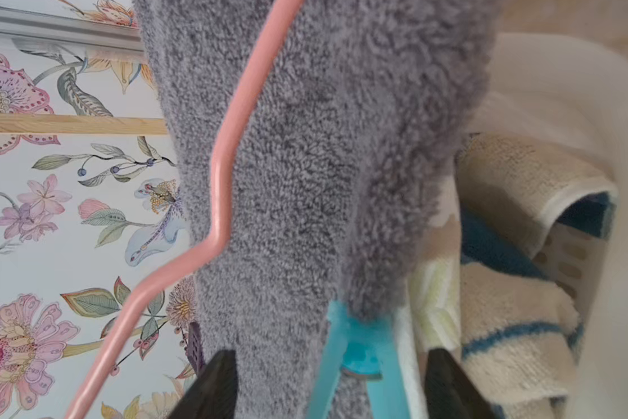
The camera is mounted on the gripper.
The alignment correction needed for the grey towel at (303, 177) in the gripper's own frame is 0.9 centimeters left and 3.6 centimeters up.
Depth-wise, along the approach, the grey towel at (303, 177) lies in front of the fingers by 3.2 centimeters.
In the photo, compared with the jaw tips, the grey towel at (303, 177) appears higher.
